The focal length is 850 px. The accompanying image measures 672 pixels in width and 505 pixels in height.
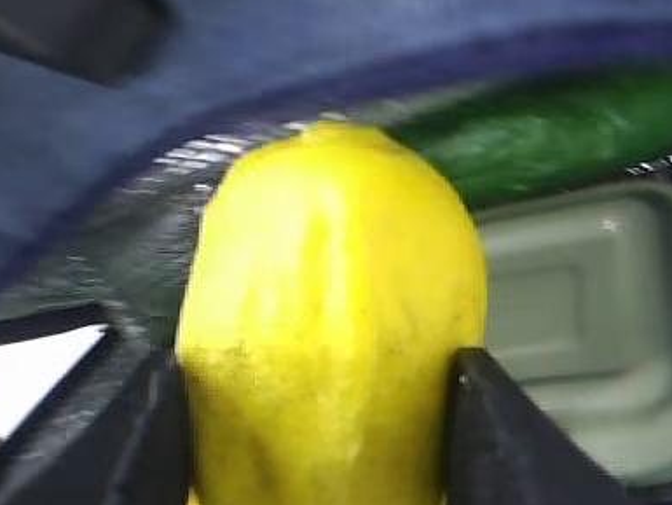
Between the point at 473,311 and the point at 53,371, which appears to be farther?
the point at 53,371

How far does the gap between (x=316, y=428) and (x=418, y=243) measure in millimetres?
26

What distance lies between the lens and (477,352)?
0.119 meters

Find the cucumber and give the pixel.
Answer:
(578, 130)

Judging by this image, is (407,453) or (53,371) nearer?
(407,453)

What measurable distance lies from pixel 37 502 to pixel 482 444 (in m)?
0.048

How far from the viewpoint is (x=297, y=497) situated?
10.7cm

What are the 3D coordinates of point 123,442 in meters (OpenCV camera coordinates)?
(-0.023, 0.021, 0.093)

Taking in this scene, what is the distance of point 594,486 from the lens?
85 millimetres

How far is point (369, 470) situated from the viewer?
0.107 metres

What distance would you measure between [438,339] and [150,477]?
0.040 m

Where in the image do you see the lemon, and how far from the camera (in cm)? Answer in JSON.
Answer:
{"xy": [327, 401], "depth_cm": 10.4}

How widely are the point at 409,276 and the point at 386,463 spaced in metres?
0.023

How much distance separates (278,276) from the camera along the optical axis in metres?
0.105

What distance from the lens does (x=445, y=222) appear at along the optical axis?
11.2 cm

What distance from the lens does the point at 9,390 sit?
0.402 metres

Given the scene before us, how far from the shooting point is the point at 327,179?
105 millimetres

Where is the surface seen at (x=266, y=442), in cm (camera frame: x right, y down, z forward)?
(-0.9, 2.4, 10.7)
